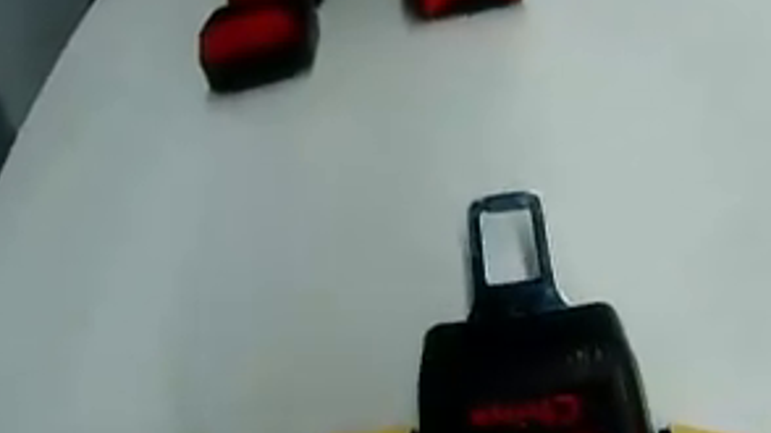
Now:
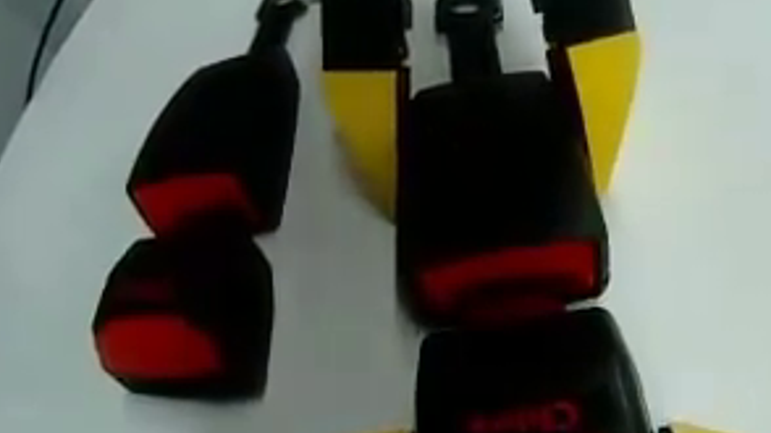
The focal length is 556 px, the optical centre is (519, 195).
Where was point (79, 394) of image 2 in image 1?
[161, 124]
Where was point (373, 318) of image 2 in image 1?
[387, 34]
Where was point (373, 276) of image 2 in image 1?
[386, 19]
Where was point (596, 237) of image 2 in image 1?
out of view
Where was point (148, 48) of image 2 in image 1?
out of view
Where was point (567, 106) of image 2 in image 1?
out of view
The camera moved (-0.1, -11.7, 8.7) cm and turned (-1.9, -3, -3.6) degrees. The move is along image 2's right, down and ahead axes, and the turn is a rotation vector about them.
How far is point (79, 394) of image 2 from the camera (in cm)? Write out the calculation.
Same point in image 1: (161, 124)
Lens distortion: too large to triangulate
Estimated depth ≈ 13.5 cm
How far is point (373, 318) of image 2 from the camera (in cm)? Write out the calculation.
Same point in image 1: (387, 34)
Lens distortion: small
Corrected for the turn = (387, 34) rotated by (1.9, 3, 3.6) degrees = (427, 9)
Parallax in y = 9 − 318 = -309 px
Pixels from centre = 9 − 195 = -186 px
Depth = (focal length × move down − pixels from centre × move ahead) / parallax = (556 × (-11.7) − (-186) × 8.7) / (-309) = (-6505.2 − (-1618.2)) / (-309) = -4887 / (-309) = 15.8 cm
